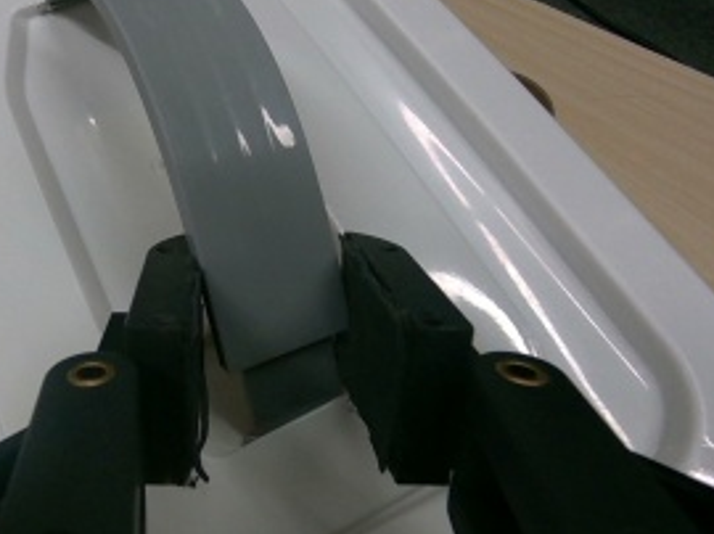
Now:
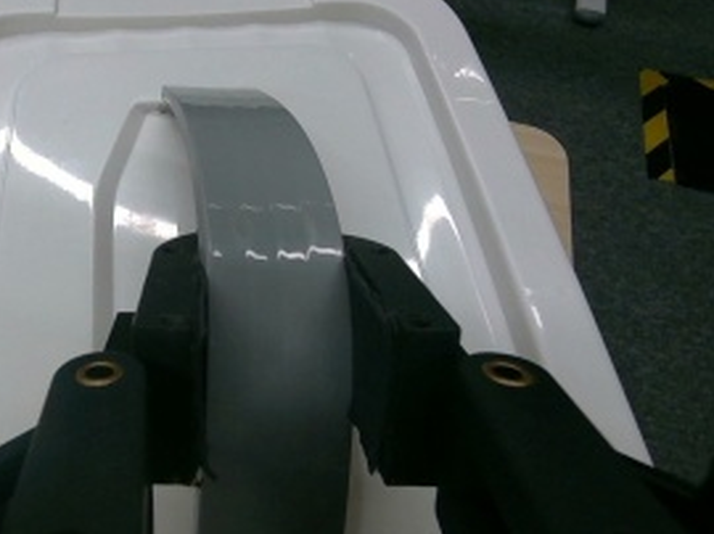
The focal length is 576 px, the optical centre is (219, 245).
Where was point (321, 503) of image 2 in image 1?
moved
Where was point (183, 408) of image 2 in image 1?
on the gripper
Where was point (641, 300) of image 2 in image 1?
out of view
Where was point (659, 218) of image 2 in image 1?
out of view
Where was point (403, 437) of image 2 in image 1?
on the gripper
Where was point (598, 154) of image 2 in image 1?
out of view
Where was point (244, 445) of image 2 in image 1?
moved
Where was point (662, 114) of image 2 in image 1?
out of view
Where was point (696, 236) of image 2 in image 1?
out of view
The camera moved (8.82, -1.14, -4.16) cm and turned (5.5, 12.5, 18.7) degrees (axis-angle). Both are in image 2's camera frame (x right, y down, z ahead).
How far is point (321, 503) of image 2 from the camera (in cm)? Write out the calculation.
Match in image 1: it moved, so can't triangulate
Estimated depth ~ 8.7 cm
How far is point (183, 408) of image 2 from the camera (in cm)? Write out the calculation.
Match in image 1: it moves with the camera, so can't triangulate
Estimated depth ~ 7.7 cm
